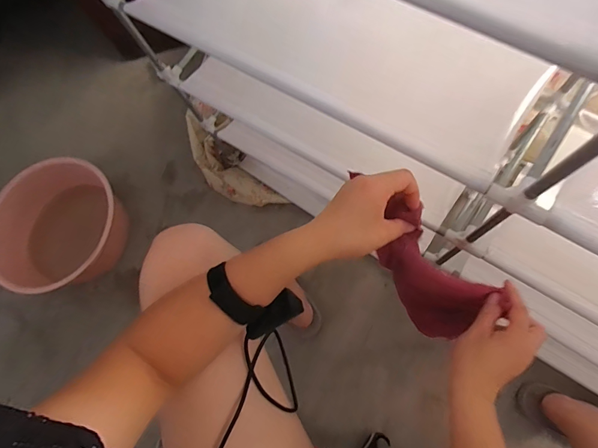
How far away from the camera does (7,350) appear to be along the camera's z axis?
0.93m

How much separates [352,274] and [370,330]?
0.444 feet

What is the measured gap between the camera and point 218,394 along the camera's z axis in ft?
1.40

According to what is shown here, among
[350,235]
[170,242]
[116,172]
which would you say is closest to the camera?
[350,235]

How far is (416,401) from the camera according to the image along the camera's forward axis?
76.8 cm

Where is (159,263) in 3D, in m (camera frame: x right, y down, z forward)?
(-0.174, 0.049, 0.448)

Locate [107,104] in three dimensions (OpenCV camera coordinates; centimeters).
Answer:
(-61.2, -38.2, 115.0)

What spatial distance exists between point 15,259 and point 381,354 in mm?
957

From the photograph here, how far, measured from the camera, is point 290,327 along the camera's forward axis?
0.83 meters

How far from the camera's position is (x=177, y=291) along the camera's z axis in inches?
14.95

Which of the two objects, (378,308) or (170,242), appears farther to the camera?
(378,308)

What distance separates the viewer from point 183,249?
0.46m

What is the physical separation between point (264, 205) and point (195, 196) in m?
0.21

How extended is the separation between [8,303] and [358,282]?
91.8 cm

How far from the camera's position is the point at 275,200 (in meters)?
0.95

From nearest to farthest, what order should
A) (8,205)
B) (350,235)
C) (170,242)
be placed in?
(350,235) → (170,242) → (8,205)

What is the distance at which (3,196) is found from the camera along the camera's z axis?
2.954ft

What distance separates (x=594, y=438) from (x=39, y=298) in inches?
47.05

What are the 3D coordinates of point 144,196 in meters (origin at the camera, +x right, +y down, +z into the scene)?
(-0.461, -0.083, 1.075)

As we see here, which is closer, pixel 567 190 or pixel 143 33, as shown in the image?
pixel 567 190

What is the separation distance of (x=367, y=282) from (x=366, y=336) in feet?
0.41

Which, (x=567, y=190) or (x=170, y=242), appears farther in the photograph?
(x=170, y=242)

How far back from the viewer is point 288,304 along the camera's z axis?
415 mm
